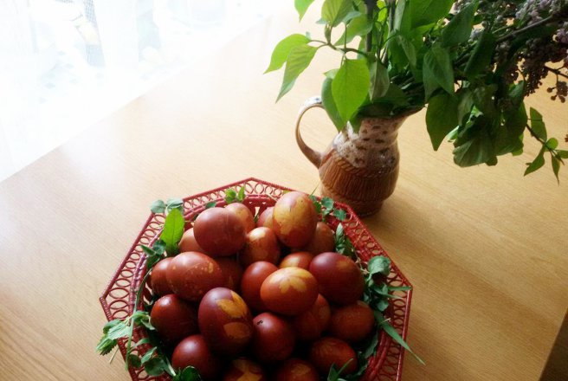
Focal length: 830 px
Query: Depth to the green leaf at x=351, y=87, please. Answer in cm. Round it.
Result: 76 centimetres
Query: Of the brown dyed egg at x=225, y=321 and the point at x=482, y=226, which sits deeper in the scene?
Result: The point at x=482, y=226
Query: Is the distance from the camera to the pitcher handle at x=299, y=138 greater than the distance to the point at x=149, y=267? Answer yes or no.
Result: Yes
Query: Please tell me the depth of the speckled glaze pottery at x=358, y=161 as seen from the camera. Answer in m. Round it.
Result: 0.94 metres
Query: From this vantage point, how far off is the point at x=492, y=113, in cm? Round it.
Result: 79 centimetres
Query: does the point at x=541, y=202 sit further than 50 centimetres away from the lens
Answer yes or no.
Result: Yes
